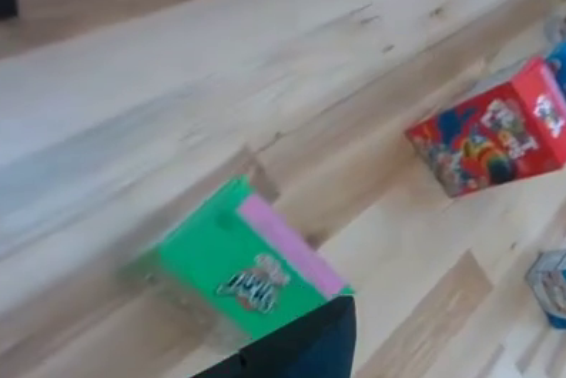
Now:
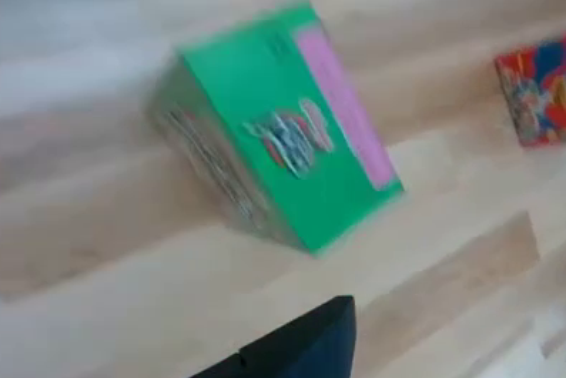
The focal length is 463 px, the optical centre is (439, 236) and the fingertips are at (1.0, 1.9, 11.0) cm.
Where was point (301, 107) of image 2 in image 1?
[257, 262]
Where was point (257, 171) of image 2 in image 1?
[235, 321]
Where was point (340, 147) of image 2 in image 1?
[293, 278]
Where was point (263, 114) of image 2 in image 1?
[231, 278]
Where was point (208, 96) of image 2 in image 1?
[185, 278]
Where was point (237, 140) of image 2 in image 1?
[215, 303]
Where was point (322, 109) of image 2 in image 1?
[274, 256]
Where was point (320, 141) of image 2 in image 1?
[277, 280]
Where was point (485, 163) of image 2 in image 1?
[422, 220]
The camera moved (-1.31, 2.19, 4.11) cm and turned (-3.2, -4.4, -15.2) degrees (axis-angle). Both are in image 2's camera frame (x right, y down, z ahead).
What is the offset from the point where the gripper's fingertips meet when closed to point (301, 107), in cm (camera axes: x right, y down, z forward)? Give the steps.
Same point in image 1: (257, 262)
Lens distortion: small
Corrected for the turn = (257, 262) rotated by (3.2, 4.4, 15.2) degrees = (299, 193)
Parallax in y = 193 - 107 = 86 px
Pixels from centre = 193 - 236 = -43 px
Depth = (focal length · move down - pixels from centre · move ahead) / parallax = (463 · 2.19 - (-43) · 4.11) / 86 = (1013.97 - (-176.73)) / 86 = 1190.7 / 86 = 13.8 cm
Right of the camera = (x - centre x) · depth / focal length = (301 - 439) · 13.8 / 463 = -4.1 cm
Down from the camera = (y - centre y) · depth / focal length = (107 - 236) · 13.8 / 463 = -3.8 cm
Offset = (right, down, depth) - fingertips = (-4.1, -3.8, 13.8) - (1.0, 1.9, 11.0) = (-5.1, -5.7, 2.8) cm
Would the fingertips close on that exact spot? no
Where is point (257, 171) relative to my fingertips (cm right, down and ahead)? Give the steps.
Same point in image 1: (235, 321)
Lens distortion: small
Corrected for the turn = (235, 321) rotated by (3.2, 4.4, 15.2) degrees = (266, 243)
Parallax in y = 243 - 171 = 72 px
Pixels from centre = 243 - 236 = 7 px
Depth = (focal length · move down - pixels from centre · move ahead) / parallax = (463 · 2.19 - 7 · 4.11) / 72 = (1013.97 - 28.77) / 72 = 985.2 / 72 = 13.7 cm
Right of the camera = (x - centre x) · depth / focal length = (257 - 439) · 13.7 / 463 = -5.4 cm
Down from the camera = (y - centre y) · depth / focal length = (171 - 236) · 13.7 / 463 = -1.9 cm
Offset = (right, down, depth) - fingertips = (-5.4, -1.9, 13.7) - (1.0, 1.9, 11.0) = (-6.4, -3.8, 2.7) cm
Would the fingertips close on that exact spot? no
